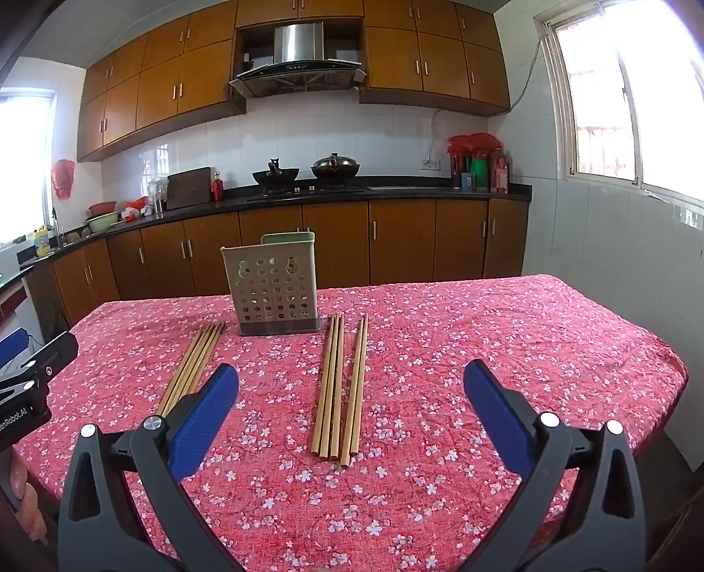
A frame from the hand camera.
How much distance separates the camera from the point at (421, 513), in inches?
=> 5.9 inches.
the point at (525, 338) further than 11 inches from cam
Answer yes or no.
=> Yes.
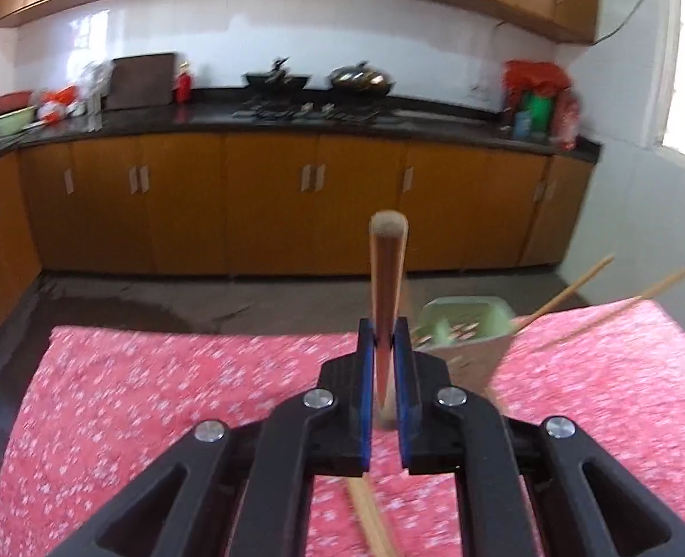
How much distance separates the camera from the point at (533, 111), in inches?
=> 65.9 inches.
the point at (615, 336) further than 50 inches from cam
Answer yes or no.
=> No.
